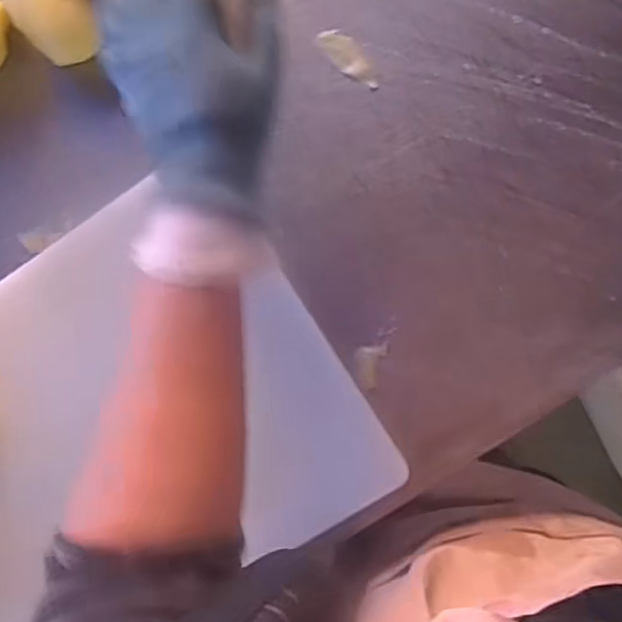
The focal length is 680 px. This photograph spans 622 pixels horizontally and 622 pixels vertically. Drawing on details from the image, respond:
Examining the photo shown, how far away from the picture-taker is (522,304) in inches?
16.97

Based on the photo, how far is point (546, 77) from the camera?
41.4cm

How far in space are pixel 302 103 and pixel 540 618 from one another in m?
0.312

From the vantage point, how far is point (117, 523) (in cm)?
30.2

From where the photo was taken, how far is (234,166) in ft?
1.051

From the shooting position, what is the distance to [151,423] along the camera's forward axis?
0.316 m

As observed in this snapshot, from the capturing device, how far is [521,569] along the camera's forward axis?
1.344 ft

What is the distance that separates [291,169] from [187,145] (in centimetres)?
12.4

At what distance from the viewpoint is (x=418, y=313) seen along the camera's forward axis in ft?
1.448

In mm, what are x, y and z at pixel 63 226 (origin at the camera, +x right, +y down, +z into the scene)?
(-173, -61, 464)

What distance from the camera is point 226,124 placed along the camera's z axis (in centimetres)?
31.5

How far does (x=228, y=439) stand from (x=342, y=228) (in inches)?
6.51

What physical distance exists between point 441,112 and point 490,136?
0.034m

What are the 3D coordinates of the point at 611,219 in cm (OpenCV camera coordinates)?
(18.3, -5.9, 41.9)

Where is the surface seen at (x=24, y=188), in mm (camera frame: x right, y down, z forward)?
(-205, -89, 469)

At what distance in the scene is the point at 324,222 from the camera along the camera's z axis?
436 millimetres

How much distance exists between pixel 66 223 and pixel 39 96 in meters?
0.091

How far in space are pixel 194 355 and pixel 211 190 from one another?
78 mm
